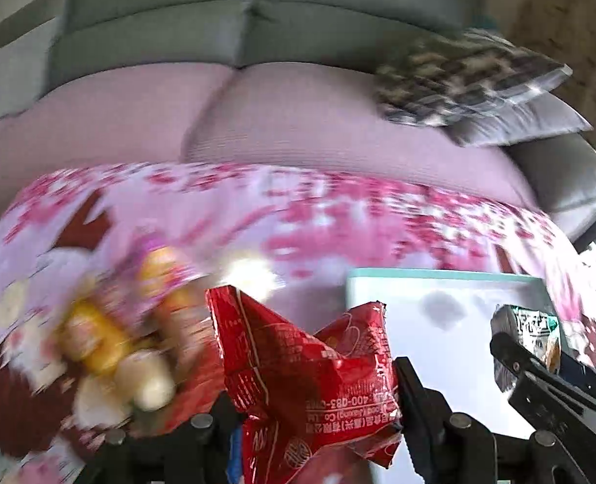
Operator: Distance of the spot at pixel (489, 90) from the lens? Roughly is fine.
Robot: 0.44 m.
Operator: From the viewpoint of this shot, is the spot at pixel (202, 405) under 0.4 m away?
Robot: Yes.
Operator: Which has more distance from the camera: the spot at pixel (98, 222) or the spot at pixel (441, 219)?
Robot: The spot at pixel (441, 219).
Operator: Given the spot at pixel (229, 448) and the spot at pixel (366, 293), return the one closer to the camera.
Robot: The spot at pixel (229, 448).
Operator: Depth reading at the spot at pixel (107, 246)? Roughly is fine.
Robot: 0.29 m.
